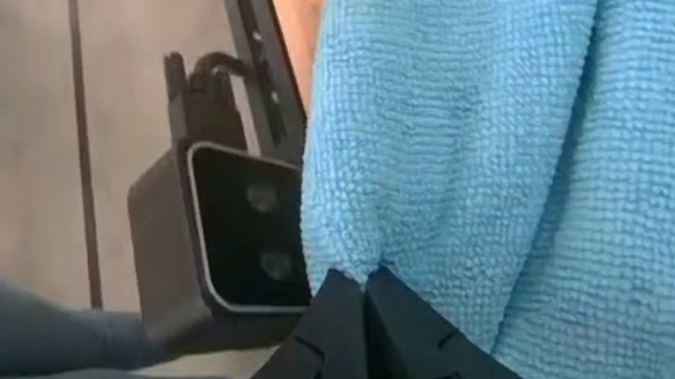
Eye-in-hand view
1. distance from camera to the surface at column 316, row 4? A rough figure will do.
Approx. 18 centimeters.
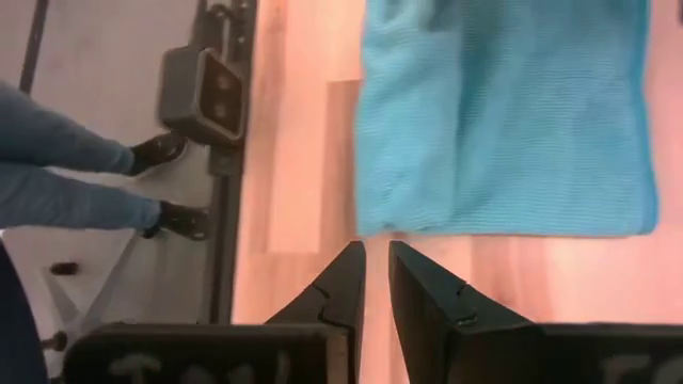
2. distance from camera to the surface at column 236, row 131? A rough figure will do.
Approx. 22 centimeters.
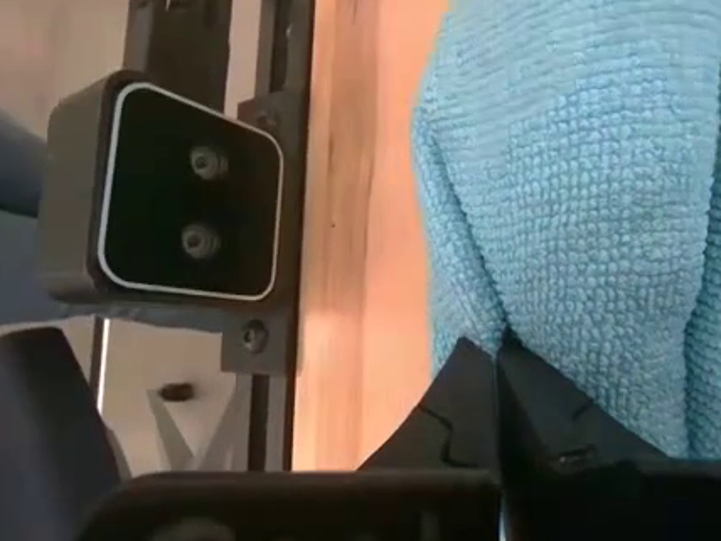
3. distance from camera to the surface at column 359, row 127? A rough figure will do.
Approx. 14 centimeters.
